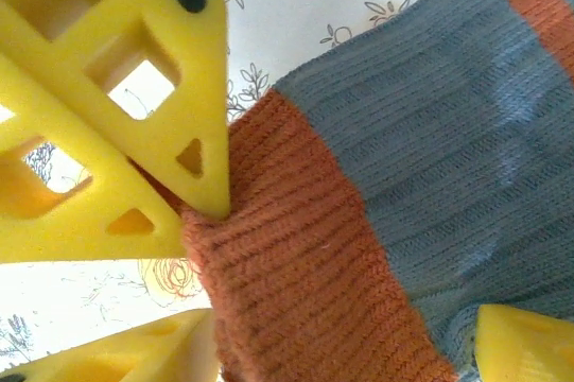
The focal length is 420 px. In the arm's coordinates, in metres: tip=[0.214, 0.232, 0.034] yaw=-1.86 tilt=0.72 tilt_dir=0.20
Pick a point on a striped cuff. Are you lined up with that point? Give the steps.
Striped cuff: pixel (324, 341)
Where the gripper would land if lowered straight down: (347, 326)
Gap right in the image ≈ 0.004 m
Gap up in the image ≈ 0.001 m
Image right, in the arm's axes = (cos(yaw), sin(yaw)) = (cos(-1.86), sin(-1.86)) = (-0.285, -0.958)
Image up, in the arm's axes = (-sin(yaw), cos(yaw)) = (0.958, -0.285)
Move = gap right * image right + gap up * image up = 0.004 * (-0.285, -0.958) + 0.001 * (0.958, -0.285) = (0.000, -0.004) m
Target = tip + move = (0.214, 0.232) + (0.000, -0.004) = (0.214, 0.228) m
Distance to move = sqrt(0.000^2 + (-0.004)^2) = 0.004 m
Lined up (within 0.02 m)? 0.004 < 0.02, so yes
